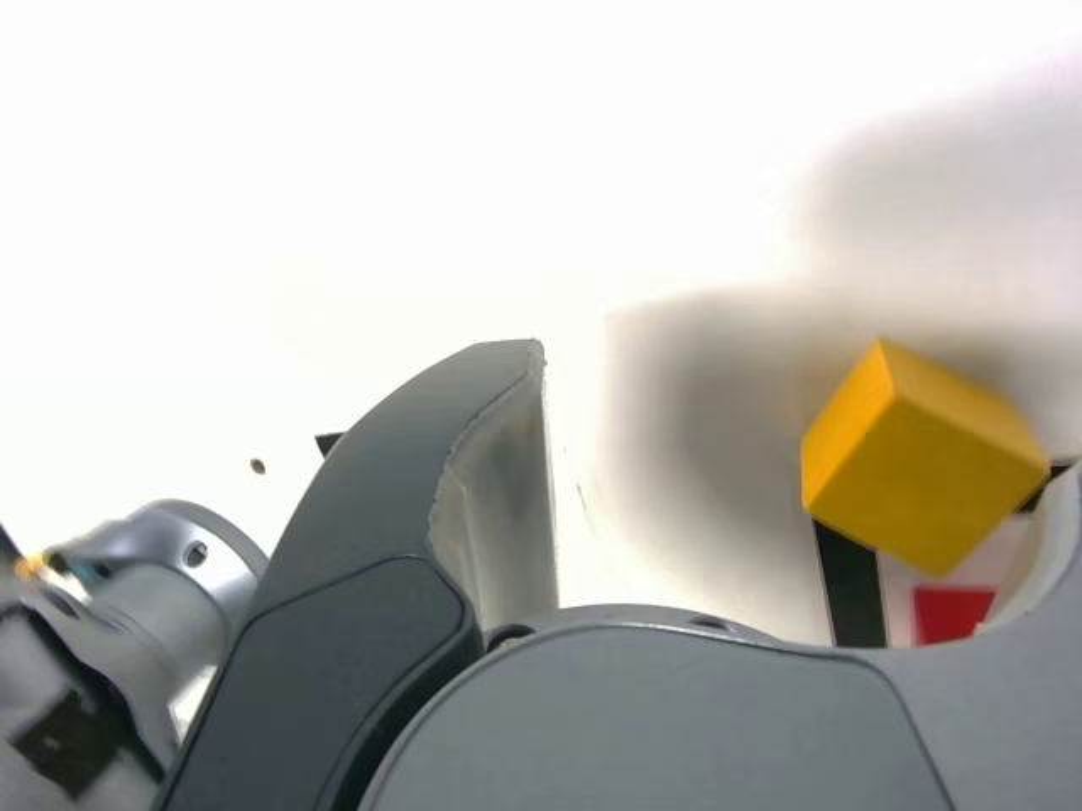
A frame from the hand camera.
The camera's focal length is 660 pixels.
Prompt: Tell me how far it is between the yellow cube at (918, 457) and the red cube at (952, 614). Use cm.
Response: Approx. 9.2 centimeters.

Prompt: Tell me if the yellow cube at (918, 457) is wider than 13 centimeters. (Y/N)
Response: N.

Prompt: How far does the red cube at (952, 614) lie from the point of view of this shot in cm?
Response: Approx. 21.7 centimeters.

